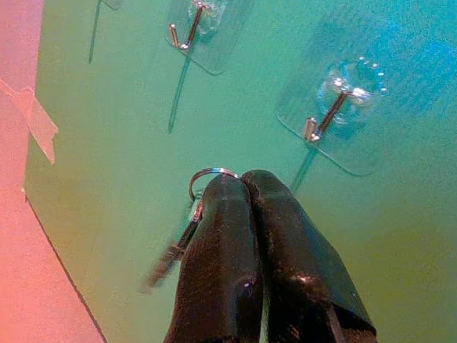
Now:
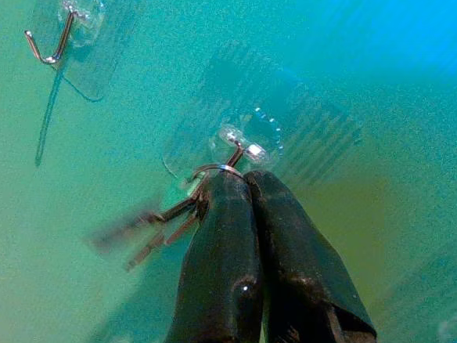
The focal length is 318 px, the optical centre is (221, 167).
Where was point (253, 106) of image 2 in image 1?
[356, 56]
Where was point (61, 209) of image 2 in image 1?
[187, 168]
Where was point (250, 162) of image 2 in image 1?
[354, 104]
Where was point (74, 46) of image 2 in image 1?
[201, 33]
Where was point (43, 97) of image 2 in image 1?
[175, 78]
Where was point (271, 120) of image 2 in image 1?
[374, 65]
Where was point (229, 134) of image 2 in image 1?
[336, 82]
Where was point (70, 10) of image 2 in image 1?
[199, 5]
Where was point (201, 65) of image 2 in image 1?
[309, 29]
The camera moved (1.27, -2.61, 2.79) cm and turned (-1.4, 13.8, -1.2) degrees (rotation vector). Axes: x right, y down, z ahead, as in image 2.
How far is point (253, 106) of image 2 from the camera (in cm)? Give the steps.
In image 1: (356, 56)
Lens distortion: small
Without the rotation = (356, 56) rotated by (1.4, -13.8, 1.2) degrees = (275, 57)
Shift in y = 57 - 106 = -49 px
Pixels from centre = 57 - 167 = -110 px
Depth = (focal length * move down - pixels from centre * move ahead) / shift = (318 * (-2.61) - (-110) * 2.79) / (-49) = (-829.98 - (-306.9)) / (-49) = -523.08 / (-49) = 10.7 cm
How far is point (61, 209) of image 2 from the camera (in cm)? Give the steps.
In image 1: (187, 168)
Lens distortion: small
Without the rotation = (187, 168) rotated by (1.4, -13.8, 1.2) degrees = (106, 158)
Shift in y = 158 - 209 = -51 px
Pixels from centre = 158 - 167 = -9 px
Depth = (focal length * move down - pixels from centre * move ahead) / shift = (318 * (-2.61) - (-9) * 2.79) / (-51) = (-829.98 - (-25.11)) / (-51) = -804.87 / (-51) = 15.8 cm
